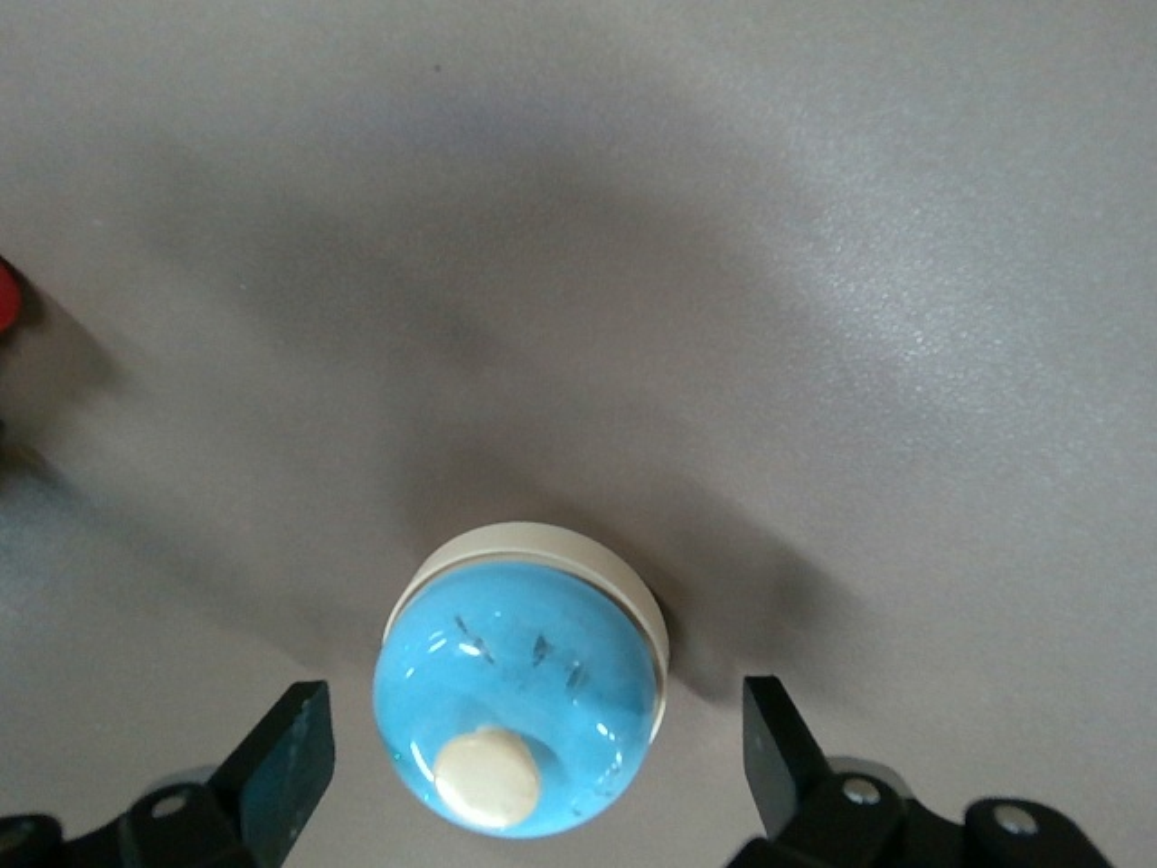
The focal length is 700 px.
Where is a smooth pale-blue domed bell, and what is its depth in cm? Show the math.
Position in the image: (519, 679)
Edges: (484, 832), (559, 529)
Span in pixels = √((559 - 484)² + (832 - 529)²) = 312 px
Physical span ≈ 5.9 cm
Distance = focal length · physical span / span in pixels = 700 · 5.9 / 312 = 13.2 cm
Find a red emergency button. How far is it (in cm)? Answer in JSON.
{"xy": [9, 290], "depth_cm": 14.6}
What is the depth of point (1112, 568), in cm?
14.1
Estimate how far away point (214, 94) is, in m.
0.136
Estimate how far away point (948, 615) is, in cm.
14.8
